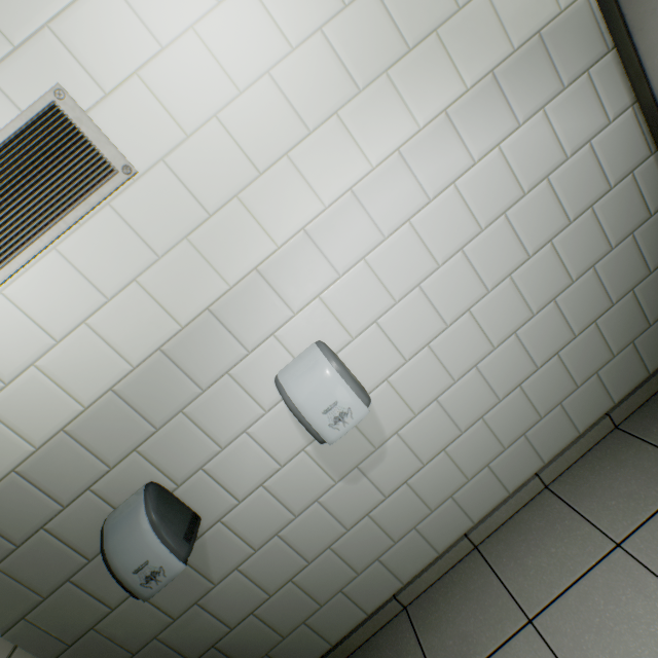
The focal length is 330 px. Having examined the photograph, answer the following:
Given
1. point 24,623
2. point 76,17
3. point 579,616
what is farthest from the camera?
point 24,623

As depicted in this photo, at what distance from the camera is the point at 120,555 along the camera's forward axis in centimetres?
126

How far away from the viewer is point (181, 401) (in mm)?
1372

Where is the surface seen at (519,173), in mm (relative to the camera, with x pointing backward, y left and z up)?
(-1440, -835, 682)

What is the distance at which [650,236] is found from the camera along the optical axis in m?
1.62

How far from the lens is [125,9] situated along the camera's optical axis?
109 centimetres

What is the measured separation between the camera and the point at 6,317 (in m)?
1.20

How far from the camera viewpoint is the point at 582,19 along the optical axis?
1360 mm

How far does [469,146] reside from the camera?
1379 millimetres

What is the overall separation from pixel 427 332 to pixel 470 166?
0.73m

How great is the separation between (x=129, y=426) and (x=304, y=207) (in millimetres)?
1146

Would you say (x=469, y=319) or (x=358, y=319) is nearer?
(x=358, y=319)

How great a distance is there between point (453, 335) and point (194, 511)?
1.42 meters

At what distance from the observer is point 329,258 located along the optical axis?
1.37 m

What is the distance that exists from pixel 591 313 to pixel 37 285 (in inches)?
95.3

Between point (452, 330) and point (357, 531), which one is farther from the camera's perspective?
point (357, 531)

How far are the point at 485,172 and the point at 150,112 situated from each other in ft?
4.36

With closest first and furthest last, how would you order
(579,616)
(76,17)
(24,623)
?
(76,17) < (579,616) < (24,623)

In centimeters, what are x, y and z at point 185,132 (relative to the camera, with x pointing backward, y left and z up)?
(-119, 52, 71)

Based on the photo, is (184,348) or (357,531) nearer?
(184,348)

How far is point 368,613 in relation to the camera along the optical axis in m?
1.76

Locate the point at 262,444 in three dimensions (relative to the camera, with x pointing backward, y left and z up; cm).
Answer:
(-147, 30, -52)

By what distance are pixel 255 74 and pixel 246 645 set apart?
257cm
